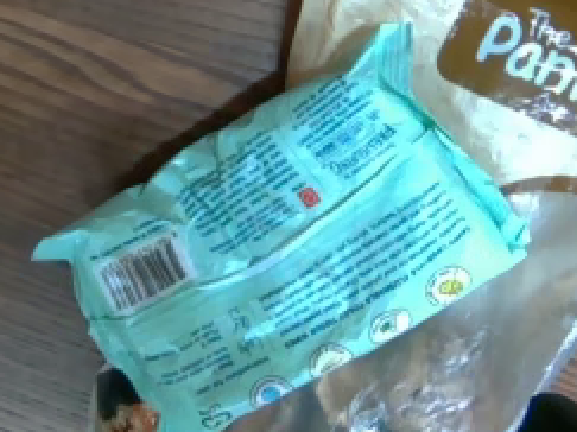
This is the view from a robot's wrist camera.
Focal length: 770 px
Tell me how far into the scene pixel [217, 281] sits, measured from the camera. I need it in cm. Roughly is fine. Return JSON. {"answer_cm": 23}
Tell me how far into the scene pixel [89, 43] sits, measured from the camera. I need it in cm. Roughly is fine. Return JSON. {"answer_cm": 25}
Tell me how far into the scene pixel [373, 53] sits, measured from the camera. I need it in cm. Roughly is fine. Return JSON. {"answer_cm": 21}
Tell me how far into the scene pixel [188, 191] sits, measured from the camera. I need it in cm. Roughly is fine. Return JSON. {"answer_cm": 23}
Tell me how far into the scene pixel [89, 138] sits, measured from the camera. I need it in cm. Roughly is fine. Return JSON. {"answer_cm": 25}
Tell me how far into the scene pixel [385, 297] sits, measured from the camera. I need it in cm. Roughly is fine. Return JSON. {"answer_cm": 22}
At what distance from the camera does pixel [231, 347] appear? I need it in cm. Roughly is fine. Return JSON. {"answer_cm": 23}
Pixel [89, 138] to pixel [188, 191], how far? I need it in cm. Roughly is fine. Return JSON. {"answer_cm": 5}
